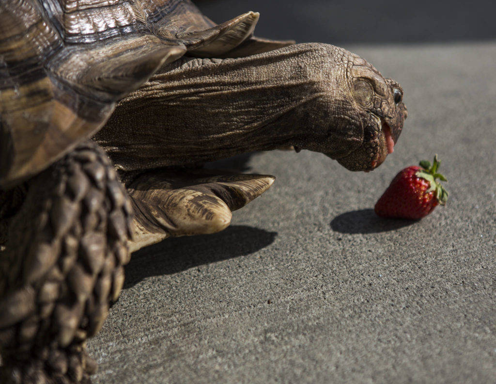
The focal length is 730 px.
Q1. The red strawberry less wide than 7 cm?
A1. Yes.

